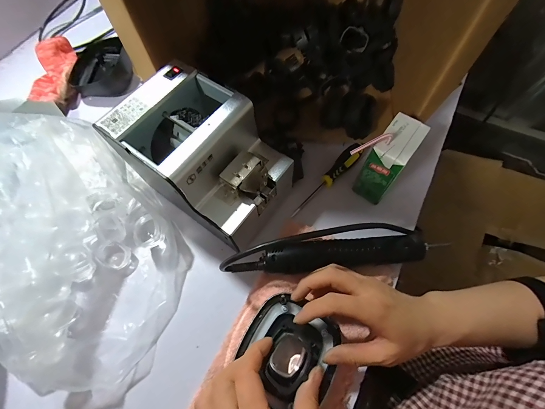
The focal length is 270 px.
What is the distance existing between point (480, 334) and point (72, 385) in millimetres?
449

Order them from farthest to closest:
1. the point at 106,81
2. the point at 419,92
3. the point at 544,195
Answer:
the point at 544,195 > the point at 106,81 > the point at 419,92

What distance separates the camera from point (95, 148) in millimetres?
318

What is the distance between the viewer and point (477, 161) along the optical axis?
73.0 centimetres

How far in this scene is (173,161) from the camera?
0.858ft

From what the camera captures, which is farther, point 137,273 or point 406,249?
point 137,273

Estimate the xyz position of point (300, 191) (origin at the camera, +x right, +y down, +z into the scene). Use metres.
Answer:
(0.041, -0.019, 0.394)

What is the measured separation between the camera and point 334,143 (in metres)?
0.422

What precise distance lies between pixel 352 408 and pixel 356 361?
75mm

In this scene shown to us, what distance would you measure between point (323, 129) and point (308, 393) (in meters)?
0.339

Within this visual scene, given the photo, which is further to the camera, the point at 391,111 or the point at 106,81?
the point at 106,81

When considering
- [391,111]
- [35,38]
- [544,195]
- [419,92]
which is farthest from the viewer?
[544,195]

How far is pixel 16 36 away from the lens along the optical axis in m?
0.555

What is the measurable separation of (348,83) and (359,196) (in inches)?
6.74

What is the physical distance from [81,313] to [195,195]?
0.211 metres

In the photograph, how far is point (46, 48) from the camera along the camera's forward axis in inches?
19.58

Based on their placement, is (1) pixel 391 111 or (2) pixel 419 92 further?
(1) pixel 391 111

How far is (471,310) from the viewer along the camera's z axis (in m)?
0.285

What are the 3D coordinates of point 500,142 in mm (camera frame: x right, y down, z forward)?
(920, -250, 1082)

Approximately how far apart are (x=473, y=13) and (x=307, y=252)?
0.289 meters

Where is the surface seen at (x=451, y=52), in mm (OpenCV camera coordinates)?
(188, -160, 283)

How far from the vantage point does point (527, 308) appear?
0.278 meters

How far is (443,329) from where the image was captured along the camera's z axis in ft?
0.905
